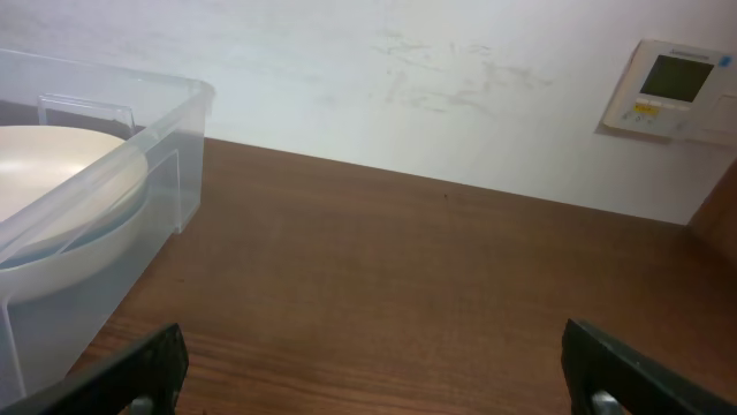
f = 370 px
Estimate the distance between the camera and the wall panel at x=673, y=85.
52.6 centimetres
Checking: how far is the wall panel at x=673, y=85 from the cream bowl at x=69, y=156?
75.6 centimetres
What's nearer the camera in this picture, the cream bowl at x=69, y=156 or the point at x=92, y=254?
the point at x=92, y=254
what is distance of the point at x=510, y=182 to the camera
62.1 centimetres
